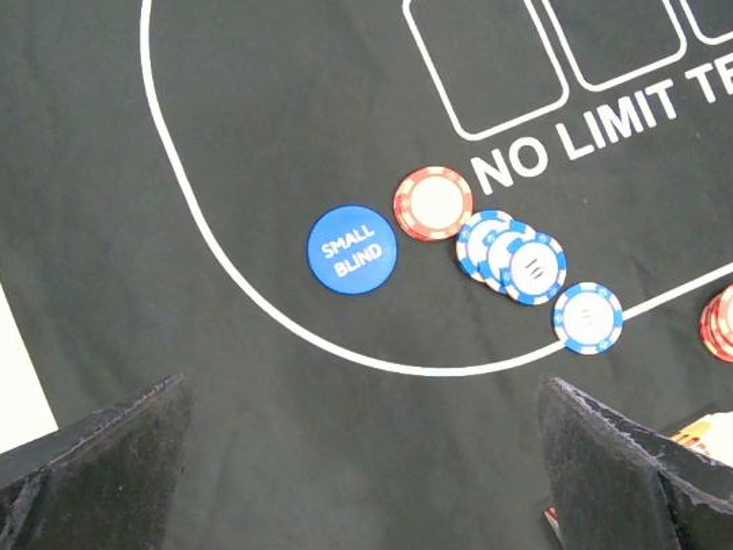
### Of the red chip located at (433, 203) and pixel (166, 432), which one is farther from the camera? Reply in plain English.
It's the red chip located at (433, 203).

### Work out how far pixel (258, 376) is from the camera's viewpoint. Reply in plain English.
Somewhere near 31.6 centimetres.

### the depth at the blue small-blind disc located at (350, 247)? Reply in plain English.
About 31.9 centimetres from the camera.

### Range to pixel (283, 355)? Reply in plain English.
Its depth is about 31.7 centimetres.

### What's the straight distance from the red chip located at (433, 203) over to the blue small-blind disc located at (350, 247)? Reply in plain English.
It's about 5.1 centimetres.

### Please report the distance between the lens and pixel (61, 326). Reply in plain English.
Roughly 31.7 centimetres.

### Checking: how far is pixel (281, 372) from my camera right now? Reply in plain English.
Estimated at 31.6 centimetres.

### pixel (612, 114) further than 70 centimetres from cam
no

